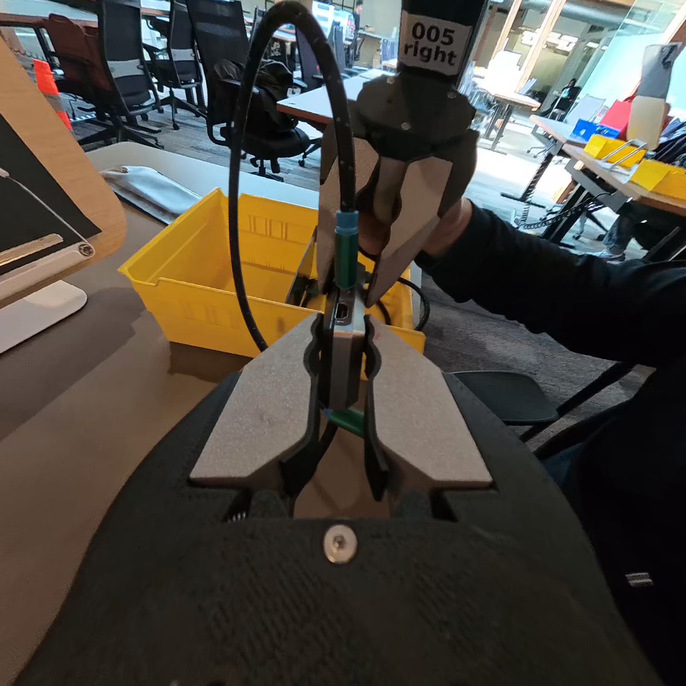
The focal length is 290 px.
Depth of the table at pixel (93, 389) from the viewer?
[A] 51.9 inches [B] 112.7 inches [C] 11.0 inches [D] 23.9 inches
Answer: C
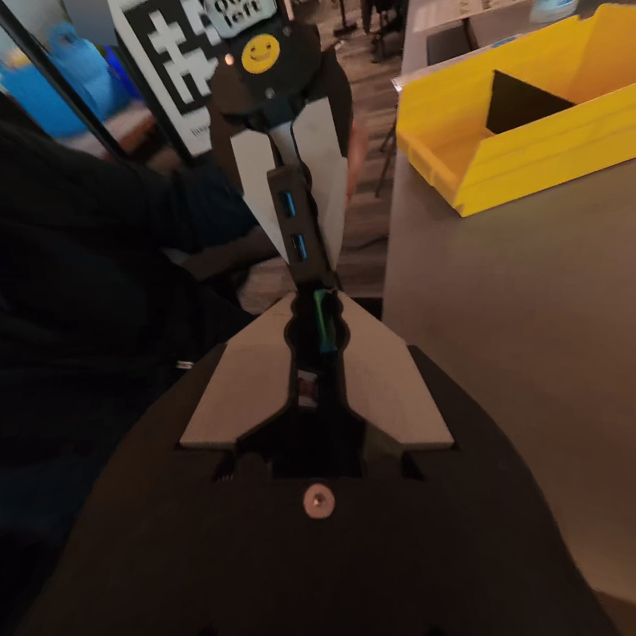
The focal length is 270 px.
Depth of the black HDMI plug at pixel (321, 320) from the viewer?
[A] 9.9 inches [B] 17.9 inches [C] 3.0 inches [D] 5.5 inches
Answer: D
